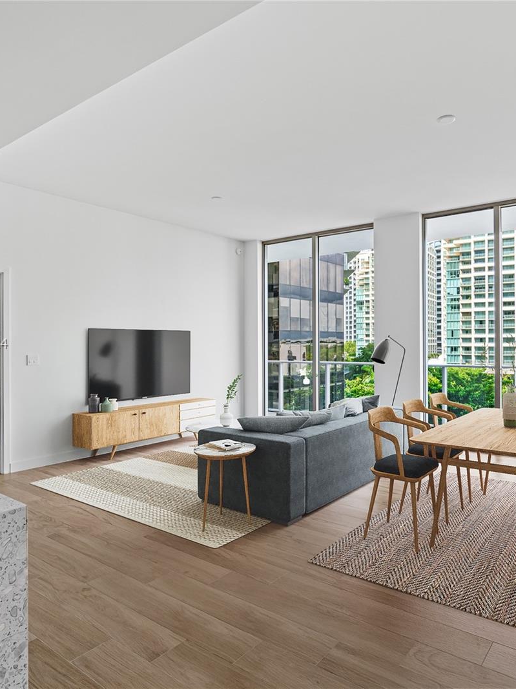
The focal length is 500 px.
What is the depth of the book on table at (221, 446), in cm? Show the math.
Edges: (203, 445), (243, 445)
Real size ≈ 28.0 cm
Apparent size = 243 − 203 = 40 px
Distance from the camera = focal length × real size / apparent size = 500 × 28.0 / 40 = 350.0 cm
